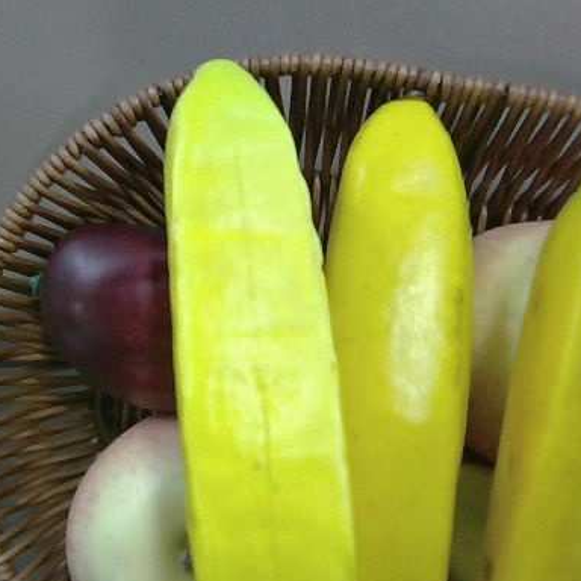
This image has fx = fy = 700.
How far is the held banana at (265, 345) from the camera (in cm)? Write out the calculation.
Physical span ≈ 2.8 cm
Endpoints: (174, 354), (332, 339)
Apparent span = sqrt((332 - 174)^2 + (354 - 339)^2) = 159 px
Depth = focal length * physical span / apparent span = 700 * 2.8 / 159 = 12.3 cm
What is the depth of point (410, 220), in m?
0.18
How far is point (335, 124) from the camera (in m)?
0.24
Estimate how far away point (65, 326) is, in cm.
21.9
